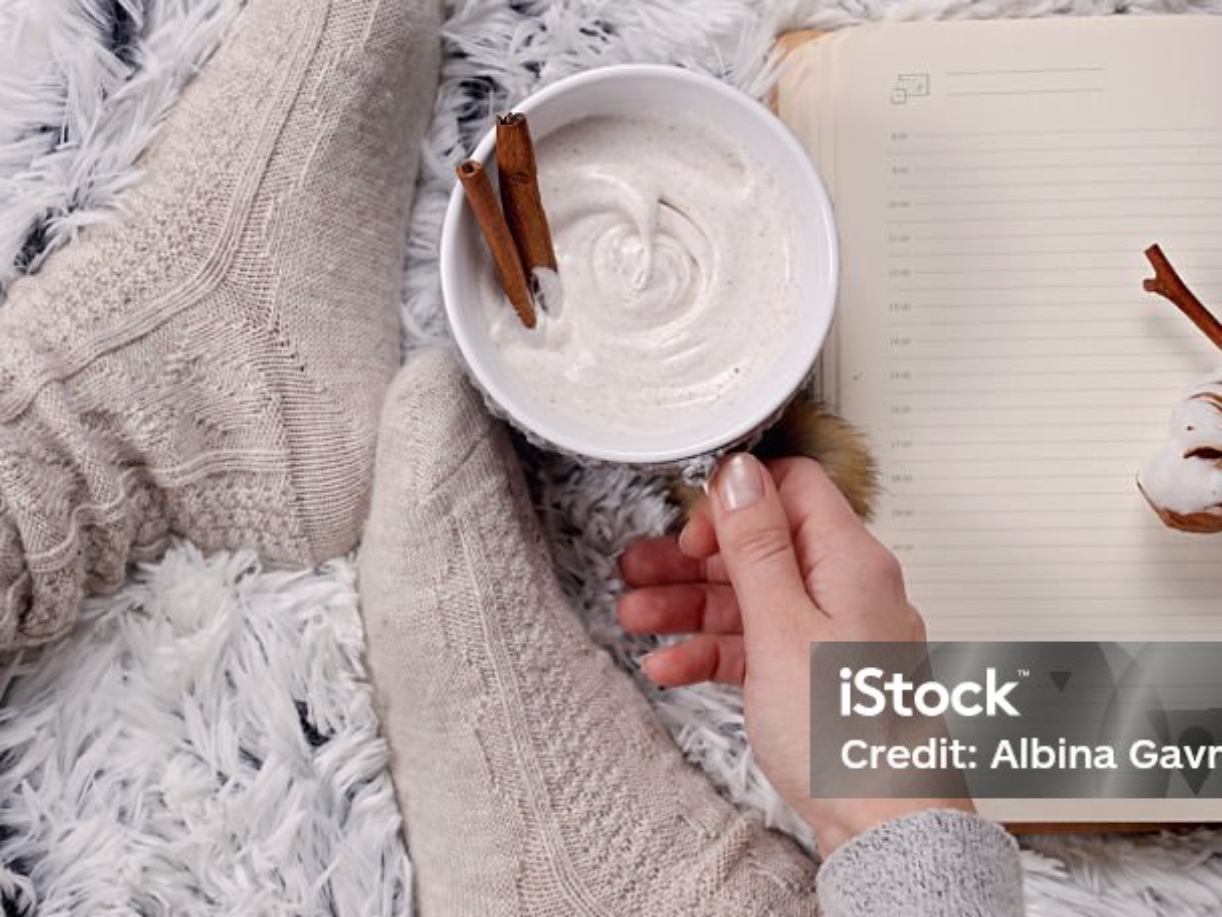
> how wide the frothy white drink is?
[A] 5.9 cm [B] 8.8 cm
B
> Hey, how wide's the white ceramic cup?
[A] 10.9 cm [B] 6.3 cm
A
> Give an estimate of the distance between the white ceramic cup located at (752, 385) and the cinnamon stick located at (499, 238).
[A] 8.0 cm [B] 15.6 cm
A
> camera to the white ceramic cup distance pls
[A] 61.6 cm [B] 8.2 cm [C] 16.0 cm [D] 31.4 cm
A
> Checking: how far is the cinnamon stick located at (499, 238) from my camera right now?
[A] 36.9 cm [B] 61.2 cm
B
